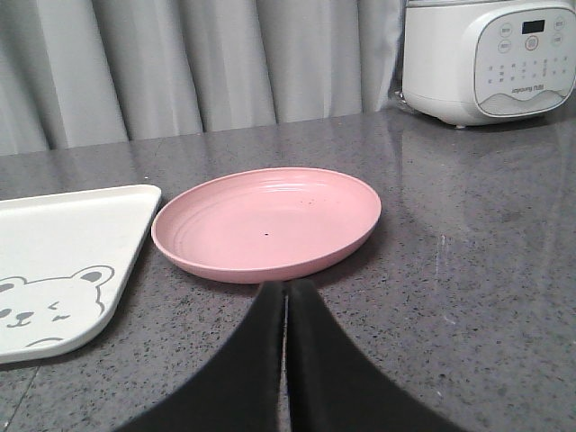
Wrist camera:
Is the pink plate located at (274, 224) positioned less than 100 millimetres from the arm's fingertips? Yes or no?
no
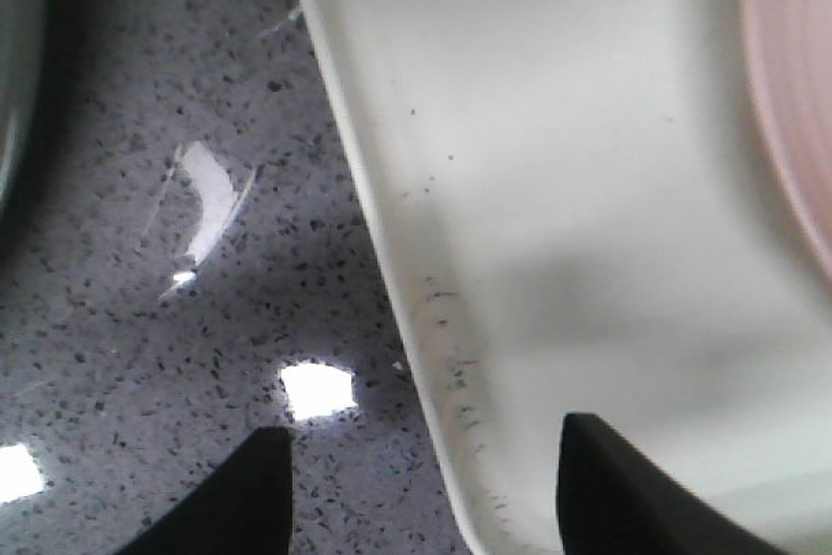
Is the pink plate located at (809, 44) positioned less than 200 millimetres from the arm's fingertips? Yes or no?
yes
